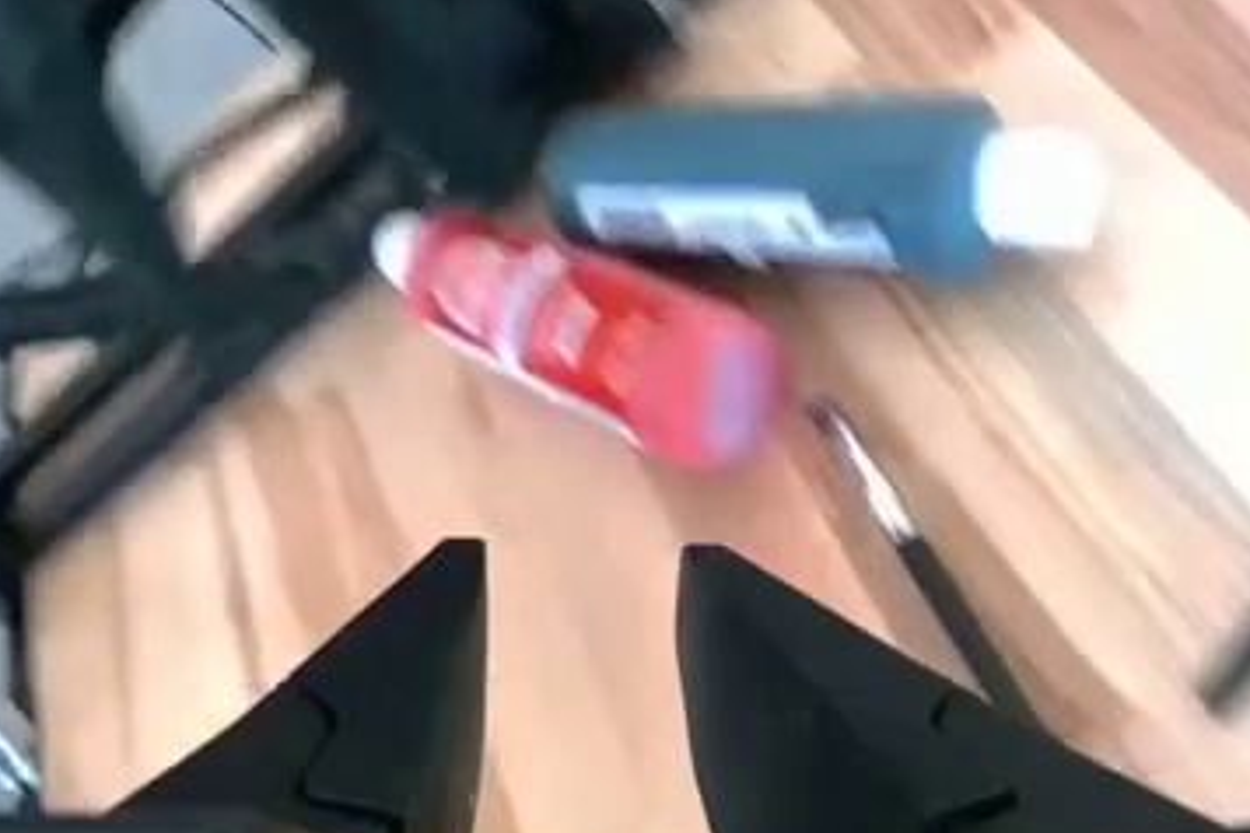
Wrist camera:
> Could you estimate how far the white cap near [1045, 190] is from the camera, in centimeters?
28.9 centimeters.
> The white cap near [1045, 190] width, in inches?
1.2 inches.
